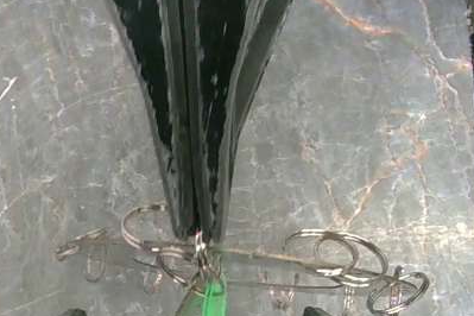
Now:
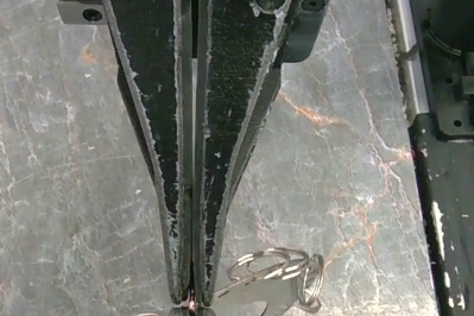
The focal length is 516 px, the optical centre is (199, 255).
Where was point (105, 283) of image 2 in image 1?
[151, 205]
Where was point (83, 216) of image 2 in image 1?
[130, 141]
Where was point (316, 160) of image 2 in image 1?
[366, 75]
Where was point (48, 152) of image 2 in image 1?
[94, 77]
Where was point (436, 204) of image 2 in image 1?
out of view
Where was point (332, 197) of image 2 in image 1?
[381, 114]
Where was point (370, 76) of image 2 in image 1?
out of view
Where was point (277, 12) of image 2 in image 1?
out of view
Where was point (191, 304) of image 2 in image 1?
moved
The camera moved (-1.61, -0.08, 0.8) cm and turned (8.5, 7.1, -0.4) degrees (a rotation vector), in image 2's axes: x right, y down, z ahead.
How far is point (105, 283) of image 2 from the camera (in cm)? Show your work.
Same point in image 1: (151, 205)
Lens distortion: small
With the camera's turn undone = (151, 205) rotated by (-8.5, -7.1, 0.4) degrees = (86, 281)
Shift in x = 86 - 105 = -19 px
Pixels from centre = 86 - 199 = -113 px
Depth = (focal length × move right - pixels from centre × move ahead) / shift = (516 × (-1.61) - (-113) × 0.8) / (-19) = (-830.76 - (-90.4)) / (-19) = -740.36 / (-19) = 39.0 cm
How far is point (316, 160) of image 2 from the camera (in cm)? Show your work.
Same point in image 1: (366, 75)
Lens distortion: small
With the camera's turn undone = (366, 75) rotated by (-8.5, -7.1, 0.4) degrees = (294, 162)
Shift in x = 294 - 316 = -22 px
Pixels from centre = 294 - 199 = 95 px
Depth = (focal length × move right - pixels from centre × move ahead) / shift = (516 × (-1.61) - 95 × 0.8) / (-22) = (-830.76 - 76) / (-22) = -906.76 / (-22) = 41.2 cm
